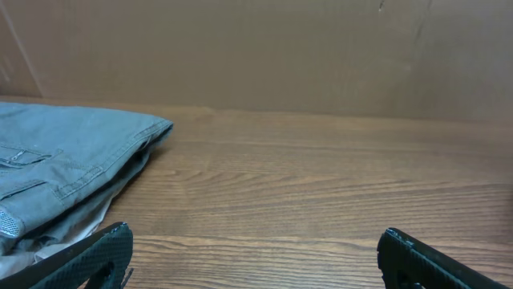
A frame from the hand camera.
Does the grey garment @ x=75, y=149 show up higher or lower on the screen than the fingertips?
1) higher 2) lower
1
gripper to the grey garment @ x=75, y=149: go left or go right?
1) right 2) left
2
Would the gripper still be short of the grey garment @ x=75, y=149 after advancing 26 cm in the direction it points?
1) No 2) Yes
1
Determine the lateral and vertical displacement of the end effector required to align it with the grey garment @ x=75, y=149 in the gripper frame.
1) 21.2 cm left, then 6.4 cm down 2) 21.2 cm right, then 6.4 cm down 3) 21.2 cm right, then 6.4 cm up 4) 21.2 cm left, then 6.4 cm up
1
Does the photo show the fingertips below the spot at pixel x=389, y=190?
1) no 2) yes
2
